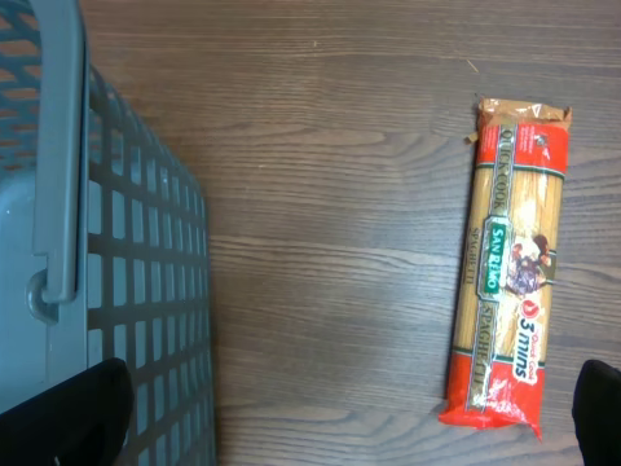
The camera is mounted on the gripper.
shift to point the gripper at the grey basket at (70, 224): Left: 11 centimeters, up: 0 centimeters
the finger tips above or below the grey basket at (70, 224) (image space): Below
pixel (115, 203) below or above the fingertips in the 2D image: Above
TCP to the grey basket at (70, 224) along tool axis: 8 centimeters
